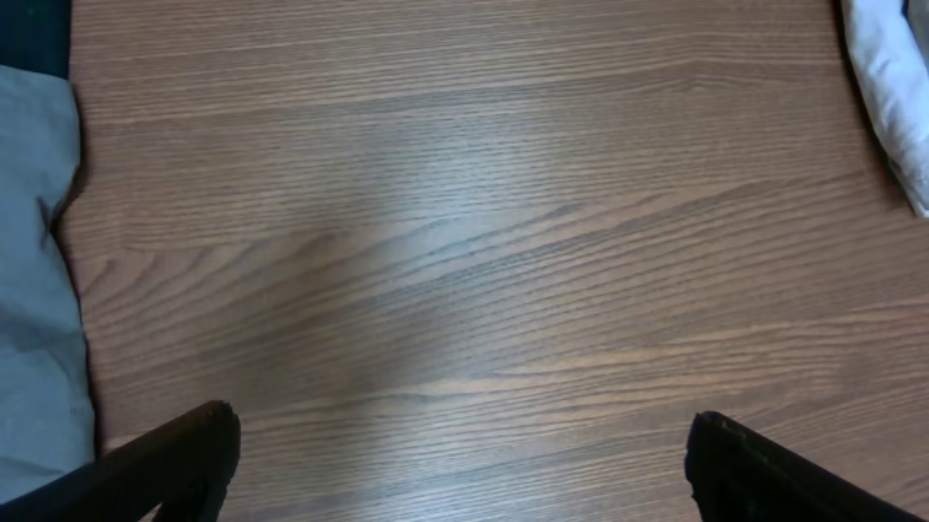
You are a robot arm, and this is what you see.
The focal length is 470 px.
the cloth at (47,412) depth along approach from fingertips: 5.8 inches
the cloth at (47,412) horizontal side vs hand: left
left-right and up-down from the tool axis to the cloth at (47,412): 10.2 inches left and 5.4 inches down
